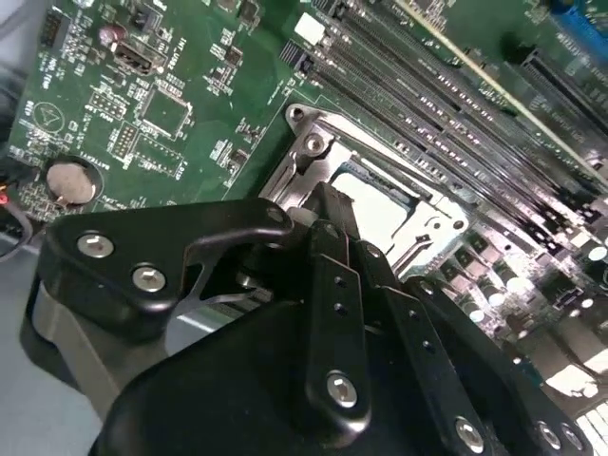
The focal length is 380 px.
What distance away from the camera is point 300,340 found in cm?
7.4

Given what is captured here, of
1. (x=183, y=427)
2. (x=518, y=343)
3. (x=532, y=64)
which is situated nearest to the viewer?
(x=183, y=427)

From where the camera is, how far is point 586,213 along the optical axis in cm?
16.8

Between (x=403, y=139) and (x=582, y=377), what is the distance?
16.4cm

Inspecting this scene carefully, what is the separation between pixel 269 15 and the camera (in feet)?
0.460

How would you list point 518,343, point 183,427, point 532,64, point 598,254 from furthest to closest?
point 518,343 → point 598,254 → point 532,64 → point 183,427

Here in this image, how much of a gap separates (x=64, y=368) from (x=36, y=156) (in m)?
0.128

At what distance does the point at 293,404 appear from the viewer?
0.063 metres

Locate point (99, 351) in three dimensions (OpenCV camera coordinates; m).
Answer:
(-0.035, 0.022, 0.064)

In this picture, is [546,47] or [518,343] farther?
[518,343]

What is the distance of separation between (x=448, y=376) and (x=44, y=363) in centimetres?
8.4

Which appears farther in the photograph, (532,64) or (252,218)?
(532,64)

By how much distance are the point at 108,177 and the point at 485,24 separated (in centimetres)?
17.1

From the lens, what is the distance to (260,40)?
0.144m

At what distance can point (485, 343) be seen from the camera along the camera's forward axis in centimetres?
10.2

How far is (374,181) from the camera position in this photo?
17.1cm

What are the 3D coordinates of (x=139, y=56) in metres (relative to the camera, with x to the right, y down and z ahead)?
(-0.059, -0.061, 0.134)

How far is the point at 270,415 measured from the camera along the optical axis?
2.39 inches

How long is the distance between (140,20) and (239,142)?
0.057m

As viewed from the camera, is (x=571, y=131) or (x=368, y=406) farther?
(x=571, y=131)

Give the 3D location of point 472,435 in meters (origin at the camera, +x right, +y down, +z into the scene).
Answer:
(0.029, 0.036, 0.064)

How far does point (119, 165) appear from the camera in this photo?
0.551ft

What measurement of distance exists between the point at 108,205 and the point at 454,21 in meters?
0.169
